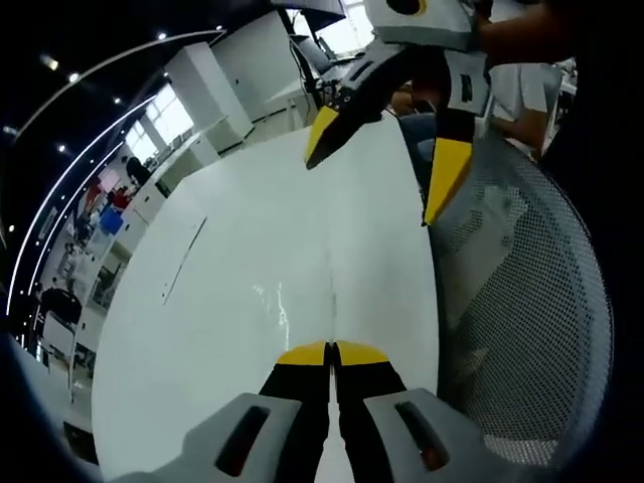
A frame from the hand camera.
Q1. Can you tell how far point (404, 223) is from the camera?
A1. ~12.9 inches.

Q2. What depth does the camera see point (189, 104) at?
A2. ~109.2 inches.

Q3. Which of point (347, 195) and point (157, 152) is the camera farther from?
A3. Point (157, 152).

Q4. Between point (499, 174) and point (404, 223), what's the distance?
A4. ~6.9 inches.

Q5. Give me the range from the camera to point (226, 397).
A5. ~9.3 inches.

Q6. Quick check: how far is point (347, 195) from point (189, 104)?
A6. ~173.7 inches.

